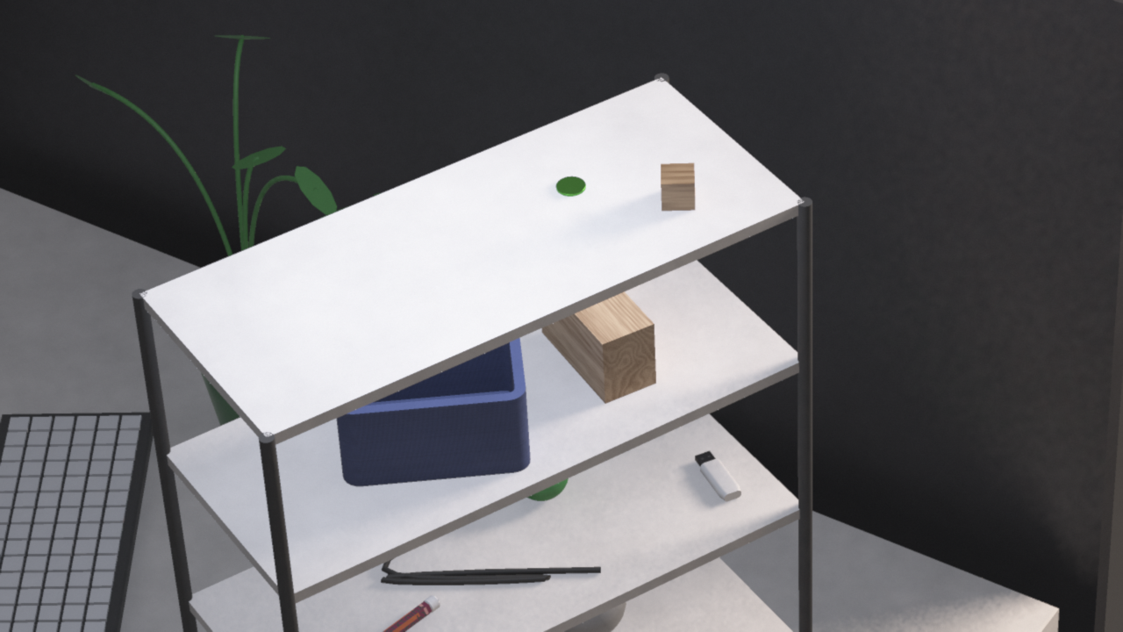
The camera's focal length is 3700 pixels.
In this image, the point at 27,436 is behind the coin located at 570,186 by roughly 0.7 meters.
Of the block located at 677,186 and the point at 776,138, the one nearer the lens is the block located at 677,186.
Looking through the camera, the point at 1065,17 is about 2.6 meters away.
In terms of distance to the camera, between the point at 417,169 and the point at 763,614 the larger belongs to the point at 417,169.
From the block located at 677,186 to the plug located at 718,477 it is 0.3 meters.
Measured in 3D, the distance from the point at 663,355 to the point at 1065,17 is 0.4 meters.
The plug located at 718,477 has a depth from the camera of 2.6 meters.
